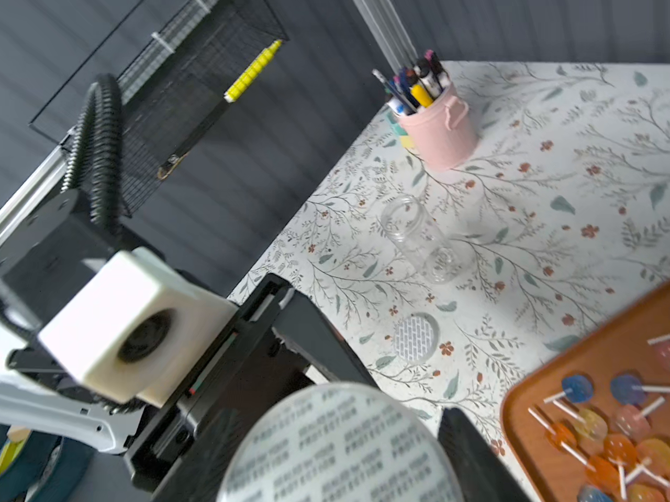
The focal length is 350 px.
### How far does the round white lid seen at x=338, y=476 lie from the point of view of this shot?
A. 2.6 cm
B. 7.0 cm
C. 4.3 cm
B.

### sideways offset the round white lid seen at x=338, y=476 vs gripper
Use centimeters.
0.2 cm left

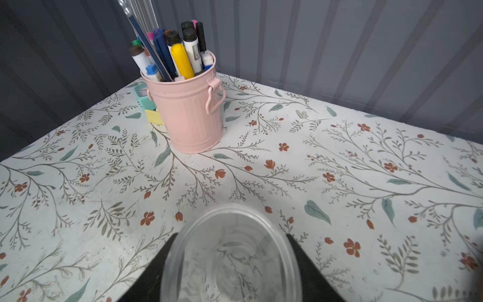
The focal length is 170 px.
### How far does the lid seen at x=200, y=32 lie from the point of view of this shot?
A. 30.6 cm
B. 20.9 cm
B.

### sideways offset the lid seen at x=200, y=32 vs gripper
A. 4.4 cm left
B. 4.4 cm right
A.

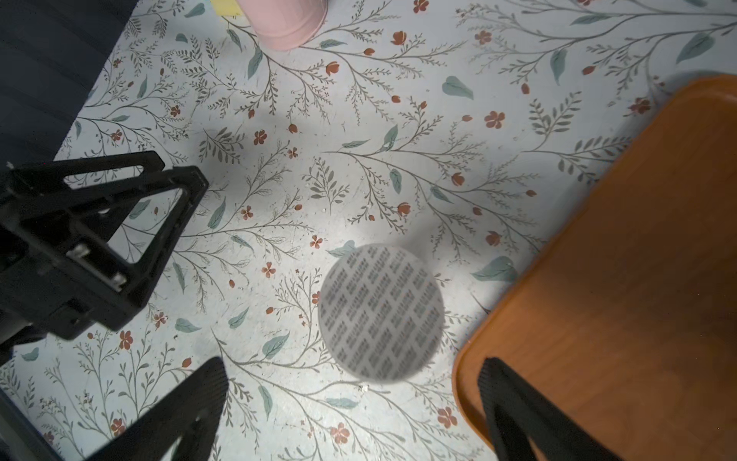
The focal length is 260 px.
### How far does the wooden tray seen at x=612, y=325 lie from the point of view of this shot?
A. 18.4 cm
B. 10.0 cm
A.

### sideways offset the wooden tray vs gripper
A. 18.2 cm left
B. 18.2 cm right
B.

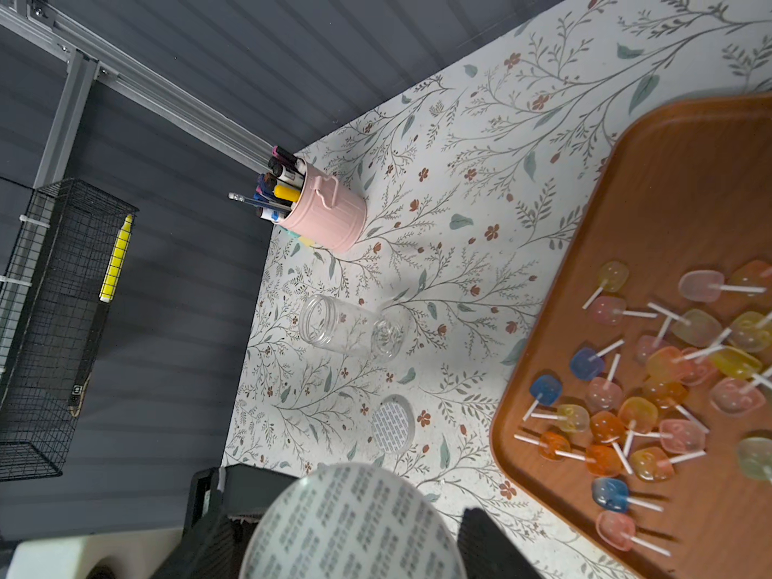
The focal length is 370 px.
### How far does the brown tray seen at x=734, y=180 lie from the point of view of this shot?
A. 13.0 cm
B. 49.4 cm
C. 96.4 cm
D. 25.3 cm
D.

### sideways offset the brown tray vs gripper
A. 26.5 cm right
B. 26.5 cm left
A.

